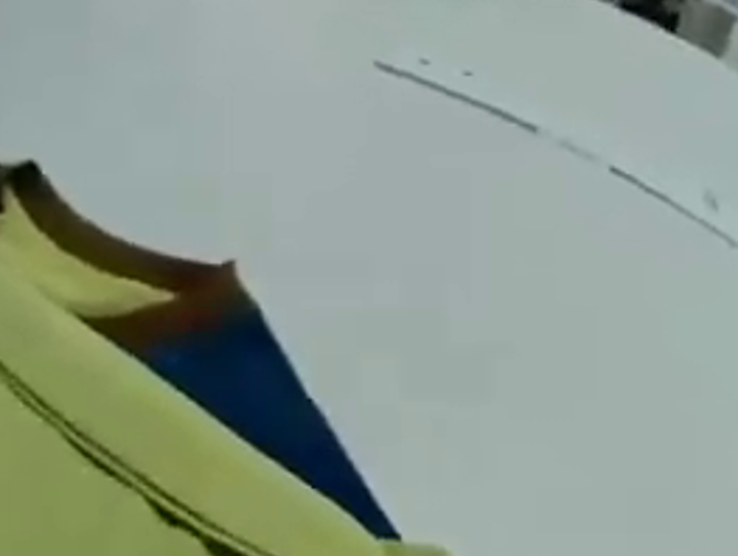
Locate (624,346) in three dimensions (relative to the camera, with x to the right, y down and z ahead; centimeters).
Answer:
(11.3, 2.6, 24.2)

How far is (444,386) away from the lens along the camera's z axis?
20.9cm

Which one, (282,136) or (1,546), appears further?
(282,136)

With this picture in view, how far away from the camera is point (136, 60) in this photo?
14.95 inches

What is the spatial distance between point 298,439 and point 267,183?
0.145 m

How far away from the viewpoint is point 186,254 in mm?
237

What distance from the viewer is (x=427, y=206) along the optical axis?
290 millimetres

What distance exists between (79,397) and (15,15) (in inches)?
18.66

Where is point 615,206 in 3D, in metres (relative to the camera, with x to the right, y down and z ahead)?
(0.147, -0.045, 0.331)

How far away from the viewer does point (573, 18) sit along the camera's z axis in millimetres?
667

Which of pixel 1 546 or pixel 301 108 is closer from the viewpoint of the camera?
pixel 1 546

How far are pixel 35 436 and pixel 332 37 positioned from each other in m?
0.390

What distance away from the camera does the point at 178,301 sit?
0.207m

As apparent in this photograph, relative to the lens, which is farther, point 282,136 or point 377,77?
point 377,77

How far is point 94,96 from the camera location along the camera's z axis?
1.093ft

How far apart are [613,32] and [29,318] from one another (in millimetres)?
726

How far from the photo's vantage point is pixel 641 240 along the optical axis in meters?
0.310

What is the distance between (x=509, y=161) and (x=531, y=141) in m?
0.040

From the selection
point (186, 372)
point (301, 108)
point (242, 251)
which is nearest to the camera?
point (186, 372)

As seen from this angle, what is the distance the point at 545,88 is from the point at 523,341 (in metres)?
0.290

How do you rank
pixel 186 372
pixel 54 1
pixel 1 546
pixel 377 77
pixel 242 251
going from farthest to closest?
pixel 54 1
pixel 377 77
pixel 242 251
pixel 186 372
pixel 1 546

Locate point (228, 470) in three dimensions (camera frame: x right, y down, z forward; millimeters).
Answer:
(-38, 53, 155)

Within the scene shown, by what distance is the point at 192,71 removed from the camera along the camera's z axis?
14.67 inches
